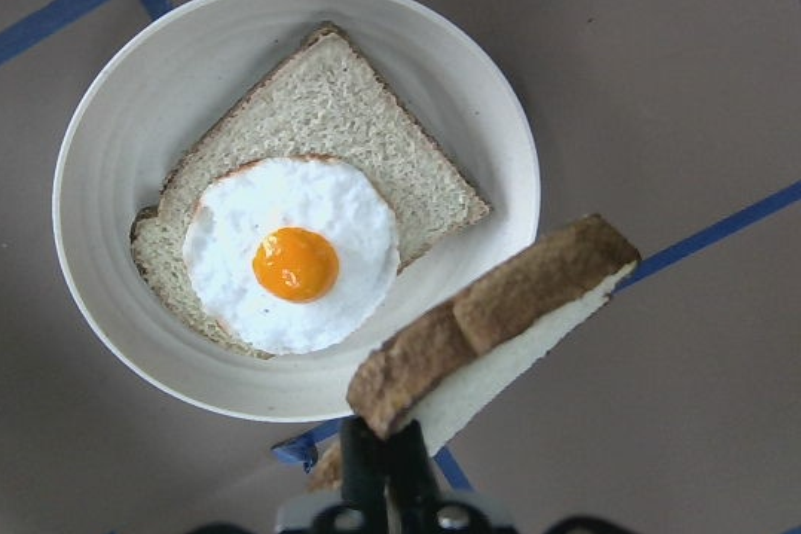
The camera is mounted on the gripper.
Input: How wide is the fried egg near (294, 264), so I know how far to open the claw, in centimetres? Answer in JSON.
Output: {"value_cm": 8.9}
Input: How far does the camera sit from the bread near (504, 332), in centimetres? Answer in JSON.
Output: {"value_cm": 15.3}
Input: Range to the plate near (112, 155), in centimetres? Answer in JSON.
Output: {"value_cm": 27.2}
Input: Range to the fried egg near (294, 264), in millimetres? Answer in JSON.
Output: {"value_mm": 282}
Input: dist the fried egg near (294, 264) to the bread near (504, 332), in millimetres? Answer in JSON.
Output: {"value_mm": 139}
